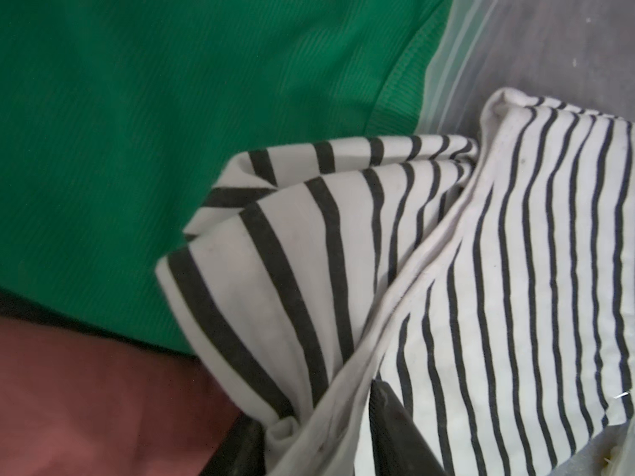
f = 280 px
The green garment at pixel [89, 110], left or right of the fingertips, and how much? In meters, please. It's 0.071 m left.
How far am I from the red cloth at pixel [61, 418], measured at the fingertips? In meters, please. Around 0.078 m to the red cloth at pixel [61, 418].
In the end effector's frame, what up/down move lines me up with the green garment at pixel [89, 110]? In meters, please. In the gripper's own frame, the vertical correction needed to align with the green garment at pixel [89, 110] is 0.084 m up.
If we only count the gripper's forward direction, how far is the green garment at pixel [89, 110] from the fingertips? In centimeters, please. Roughly 3.3 cm ahead of the tips.
